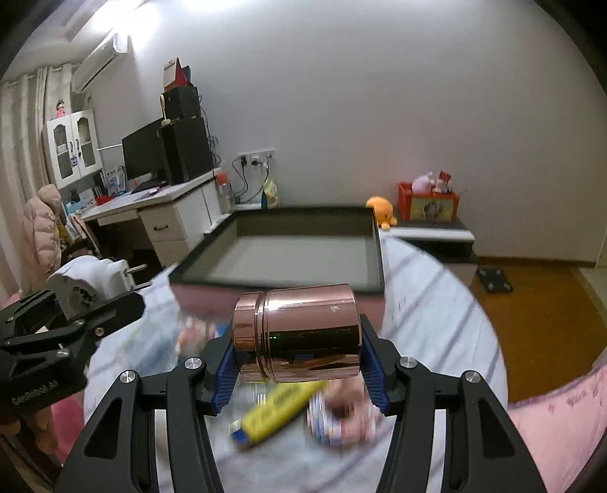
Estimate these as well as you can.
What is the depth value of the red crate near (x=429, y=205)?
The depth is 105.0 cm.
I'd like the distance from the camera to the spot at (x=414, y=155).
111.2 cm or so.
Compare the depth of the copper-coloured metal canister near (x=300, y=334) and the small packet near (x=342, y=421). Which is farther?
The small packet sits farther back.
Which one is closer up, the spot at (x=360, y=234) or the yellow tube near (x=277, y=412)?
The yellow tube near (x=277, y=412) is nearer.
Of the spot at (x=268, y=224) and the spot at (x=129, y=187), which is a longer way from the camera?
That would be the spot at (x=129, y=187).
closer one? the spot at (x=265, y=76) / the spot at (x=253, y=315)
Looks like the spot at (x=253, y=315).
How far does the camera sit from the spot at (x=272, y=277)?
Its depth is about 34.9 cm.
